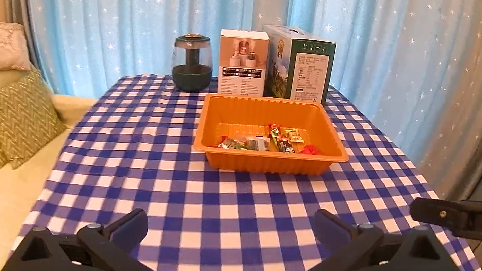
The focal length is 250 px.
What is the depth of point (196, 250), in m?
0.33
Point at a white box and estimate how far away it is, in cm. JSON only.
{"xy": [243, 63], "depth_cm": 68.9}
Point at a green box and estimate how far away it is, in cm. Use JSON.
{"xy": [300, 63], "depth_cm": 61.0}
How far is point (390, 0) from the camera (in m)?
0.70
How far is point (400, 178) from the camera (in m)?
0.48
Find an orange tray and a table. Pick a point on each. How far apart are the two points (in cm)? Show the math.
Orange tray: at (265, 111), depth ~ 59.0 cm
Table: at (203, 206), depth ~ 40.1 cm
Offset in the image plane ~ 22.0 cm
Depth offset = 59.0 - 40.1 = 18.9 cm
Distance = sqrt(offset in the image plane**2 + depth offset**2) = sqrt(22.0**2 + 18.9**2) = 29.0 cm
